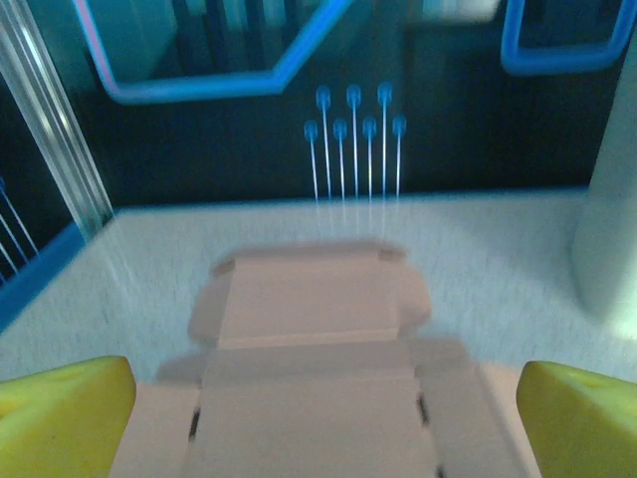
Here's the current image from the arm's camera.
- measured fingertip distance to the brown box located at (314, 339): 0.213 m
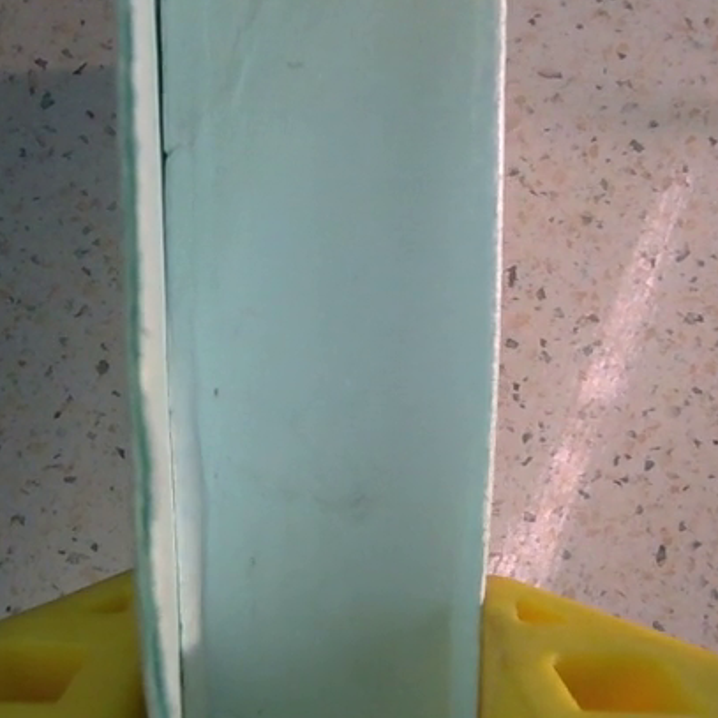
- measured fingertip distance to the box located at (323, 362): 0.041 m
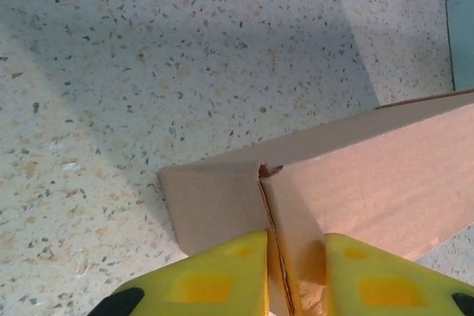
- measured fingertip distance to the paper box located at (403, 178): 0.042 m
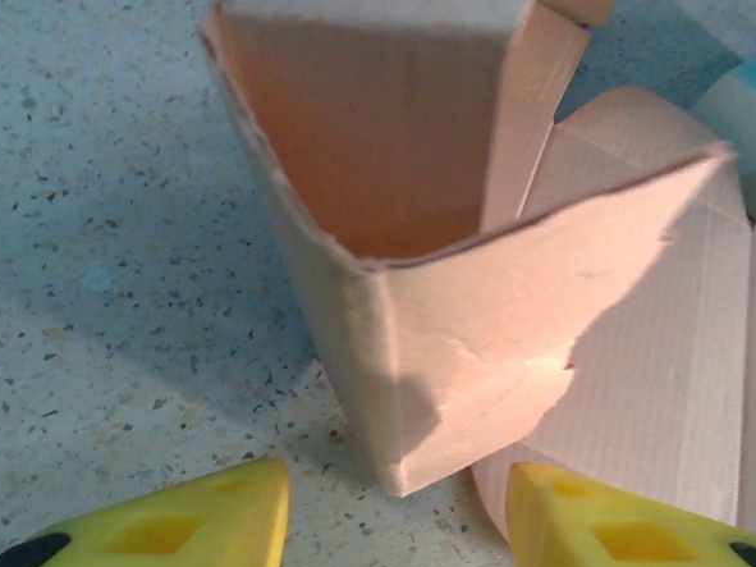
- measured fingertip distance to the paper box located at (493, 346): 0.038 m
